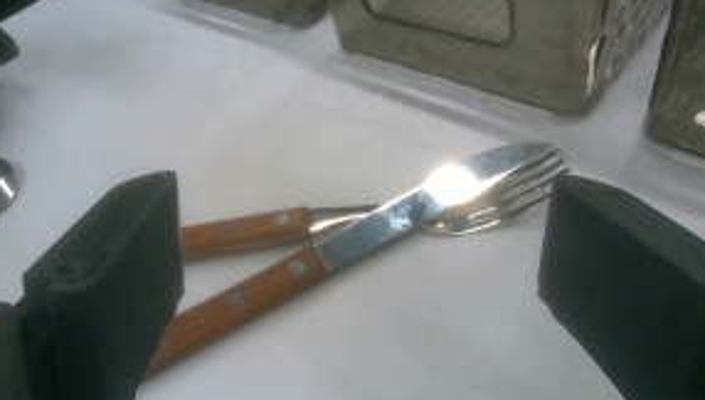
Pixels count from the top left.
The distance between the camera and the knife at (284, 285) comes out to 209 mm.
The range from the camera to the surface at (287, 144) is 278 mm.
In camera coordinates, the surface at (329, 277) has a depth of 220 mm.
